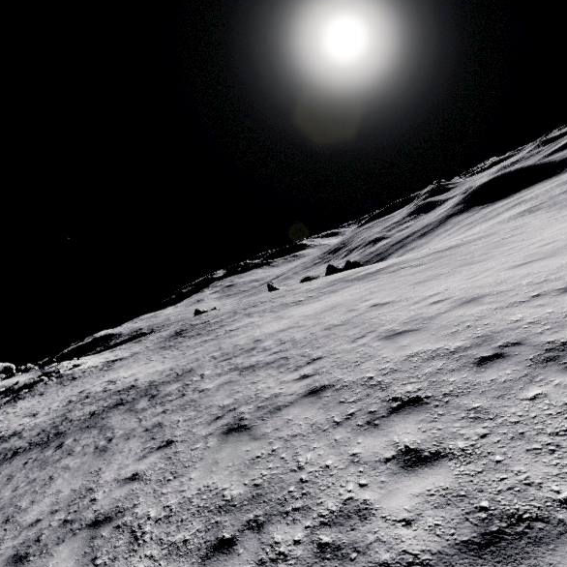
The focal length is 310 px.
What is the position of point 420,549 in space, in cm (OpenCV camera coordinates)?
(103, 201, 231)

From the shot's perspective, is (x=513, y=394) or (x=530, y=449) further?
(x=513, y=394)

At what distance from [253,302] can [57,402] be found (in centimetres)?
2107

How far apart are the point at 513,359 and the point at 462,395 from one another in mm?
894

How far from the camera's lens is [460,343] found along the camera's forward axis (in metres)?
5.14

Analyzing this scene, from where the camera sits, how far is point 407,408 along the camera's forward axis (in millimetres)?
4135

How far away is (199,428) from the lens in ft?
24.1

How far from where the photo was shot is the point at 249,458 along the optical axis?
4.92 m

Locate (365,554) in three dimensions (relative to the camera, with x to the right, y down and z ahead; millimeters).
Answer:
(665, 2213, 2498)

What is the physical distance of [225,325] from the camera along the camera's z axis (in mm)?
28527

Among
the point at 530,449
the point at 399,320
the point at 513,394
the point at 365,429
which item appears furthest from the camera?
the point at 399,320

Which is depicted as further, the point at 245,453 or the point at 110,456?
the point at 110,456

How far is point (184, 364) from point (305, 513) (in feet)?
53.6

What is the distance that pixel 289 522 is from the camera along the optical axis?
3252 millimetres

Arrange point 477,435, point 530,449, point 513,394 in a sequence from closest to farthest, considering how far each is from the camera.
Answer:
point 530,449 < point 477,435 < point 513,394

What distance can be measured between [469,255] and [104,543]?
49.1 ft

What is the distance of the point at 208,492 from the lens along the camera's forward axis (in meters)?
4.55

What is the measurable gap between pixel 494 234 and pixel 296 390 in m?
17.4

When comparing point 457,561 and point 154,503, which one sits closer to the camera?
point 457,561

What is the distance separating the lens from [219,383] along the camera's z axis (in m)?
10.6

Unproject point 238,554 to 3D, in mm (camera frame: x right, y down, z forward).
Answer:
(-461, 2797, 3165)

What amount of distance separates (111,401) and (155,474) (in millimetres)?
13176

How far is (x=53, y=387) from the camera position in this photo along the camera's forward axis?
36.8 metres
